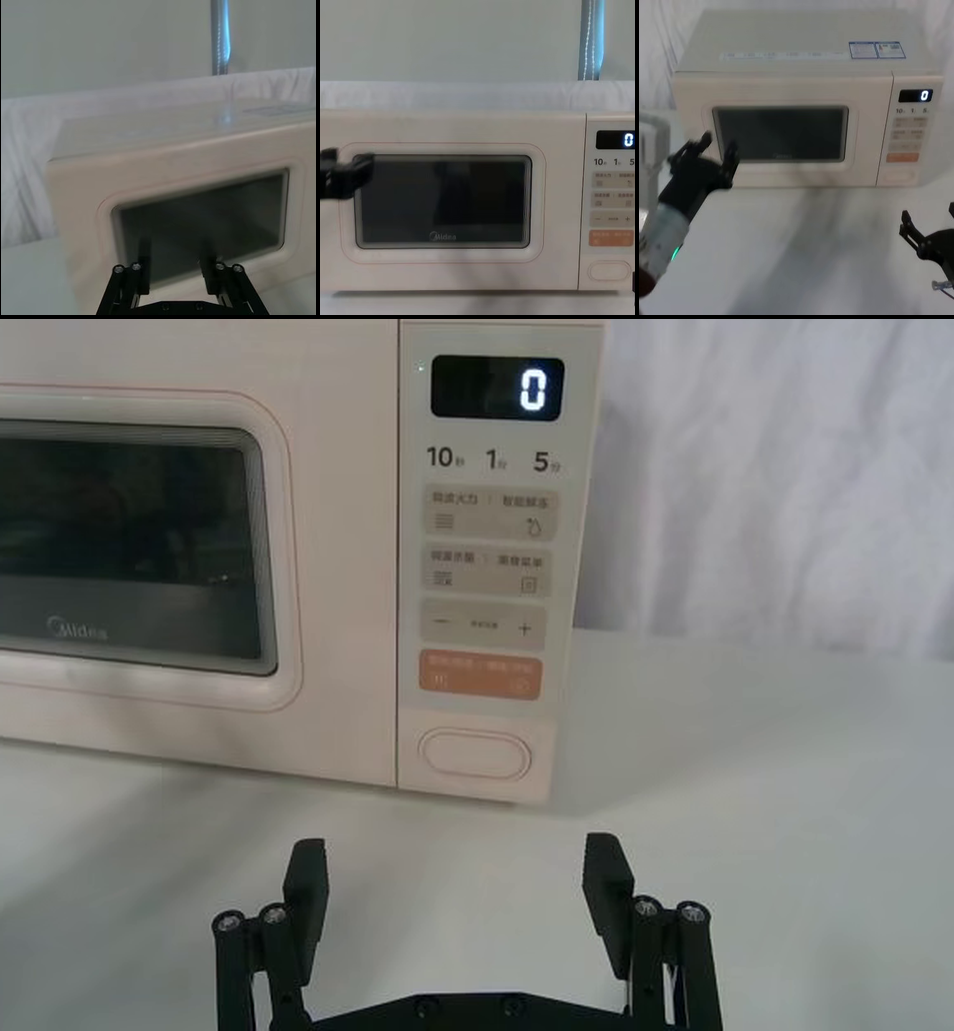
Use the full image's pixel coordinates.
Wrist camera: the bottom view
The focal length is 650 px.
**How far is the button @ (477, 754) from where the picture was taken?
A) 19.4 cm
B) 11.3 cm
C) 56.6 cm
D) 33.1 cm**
D) 33.1 cm

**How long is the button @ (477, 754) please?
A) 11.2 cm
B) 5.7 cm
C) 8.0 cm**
B) 5.7 cm

